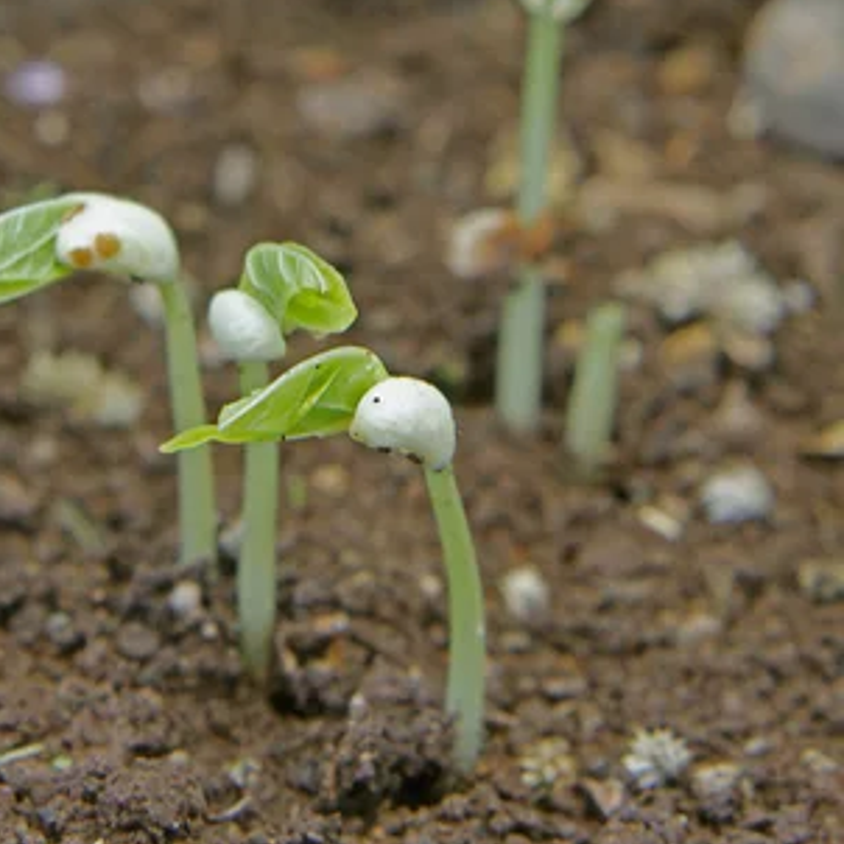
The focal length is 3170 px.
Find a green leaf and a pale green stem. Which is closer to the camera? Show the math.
Green leaf: at (294, 403), depth ≈ 31.4 cm
Pale green stem: at (535, 191), depth ≈ 38.8 cm
Compare the depths: 31.4 < 38.8
Closer to the camera: green leaf
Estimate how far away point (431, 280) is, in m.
0.41
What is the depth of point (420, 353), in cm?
40.5
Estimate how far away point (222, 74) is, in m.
0.46
